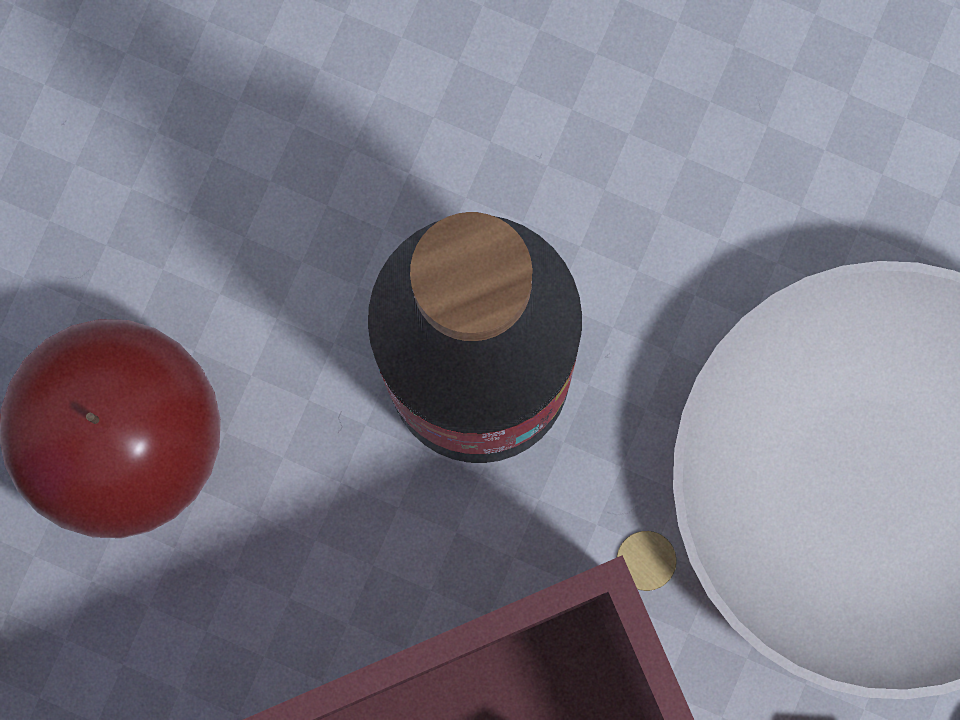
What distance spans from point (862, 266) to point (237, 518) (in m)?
0.219

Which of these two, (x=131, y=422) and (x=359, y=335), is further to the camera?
(x=359, y=335)

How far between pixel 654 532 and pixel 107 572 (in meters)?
0.180

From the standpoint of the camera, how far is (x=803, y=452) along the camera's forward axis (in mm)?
880

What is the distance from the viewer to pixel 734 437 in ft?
2.857

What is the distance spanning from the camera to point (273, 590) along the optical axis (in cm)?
88.1

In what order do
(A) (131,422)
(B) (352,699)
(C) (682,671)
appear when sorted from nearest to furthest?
(B) (352,699)
(A) (131,422)
(C) (682,671)

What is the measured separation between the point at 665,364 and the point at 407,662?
0.175m

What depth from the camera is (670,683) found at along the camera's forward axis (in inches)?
29.81

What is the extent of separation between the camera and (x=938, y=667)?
0.846m

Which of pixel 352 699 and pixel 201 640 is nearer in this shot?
pixel 352 699

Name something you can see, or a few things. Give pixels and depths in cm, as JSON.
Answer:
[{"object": "bottle", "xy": [476, 335], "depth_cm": 66.3}]

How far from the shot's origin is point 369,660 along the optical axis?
0.878 meters

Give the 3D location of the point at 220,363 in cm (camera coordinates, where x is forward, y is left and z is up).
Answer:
(88.9, 8.6, -0.1)

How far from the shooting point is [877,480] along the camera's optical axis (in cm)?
87.9

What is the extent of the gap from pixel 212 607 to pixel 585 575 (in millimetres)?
169

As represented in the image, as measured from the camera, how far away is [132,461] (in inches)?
32.46

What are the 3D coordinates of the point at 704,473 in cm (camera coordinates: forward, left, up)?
(86.0, -7.2, -3.6)
